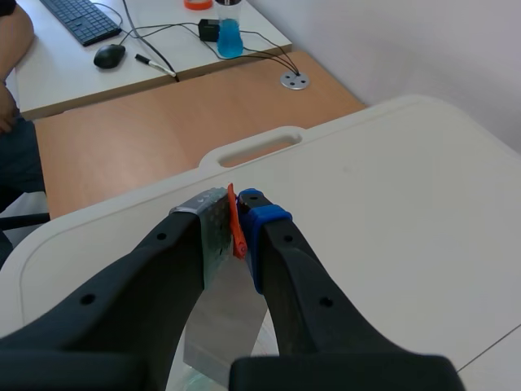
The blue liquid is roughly 0.06 m across.
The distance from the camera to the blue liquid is 0.83 m.
